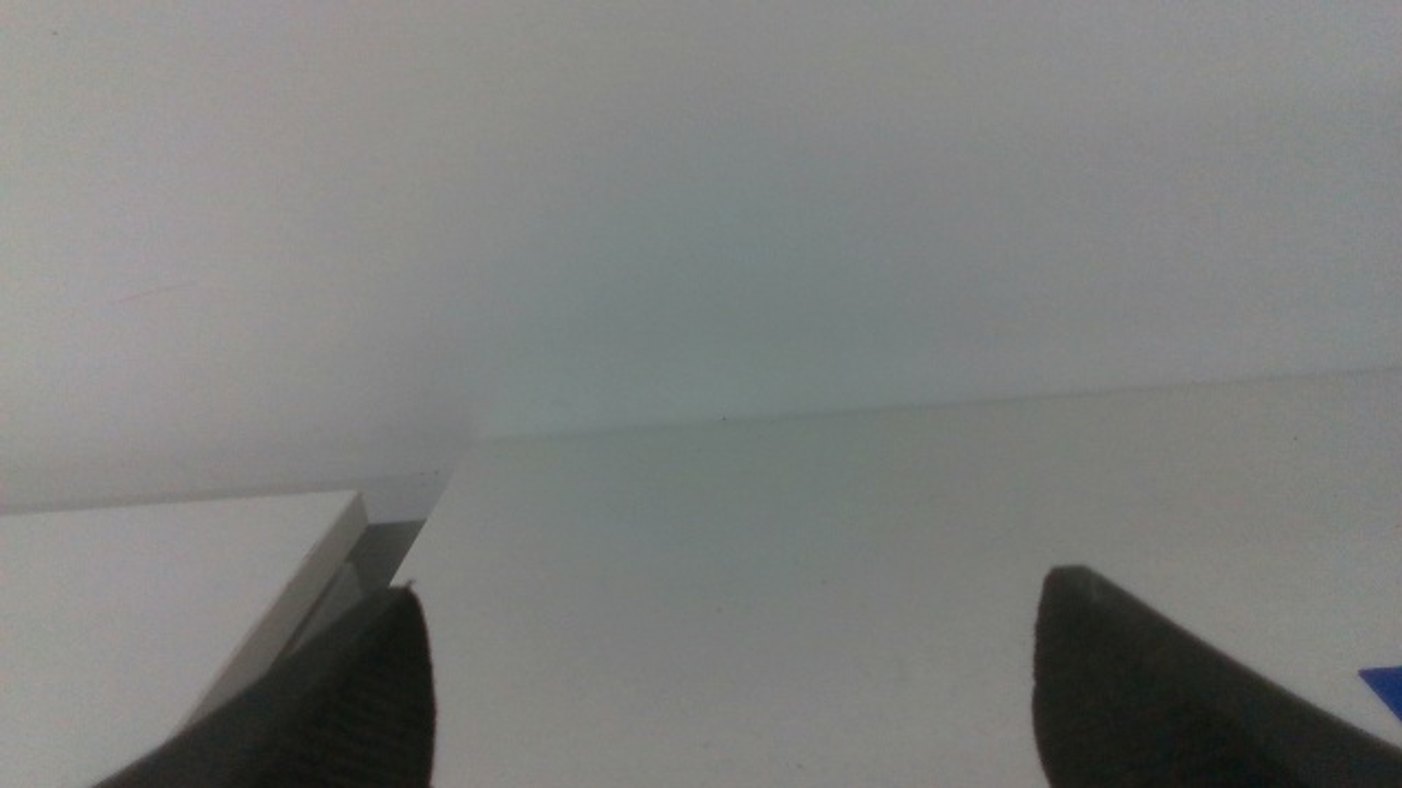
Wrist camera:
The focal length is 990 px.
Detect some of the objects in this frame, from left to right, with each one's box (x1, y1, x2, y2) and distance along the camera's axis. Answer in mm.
white table: [0, 493, 366, 788], 509 mm
white table: [399, 372, 1402, 788], 467 mm

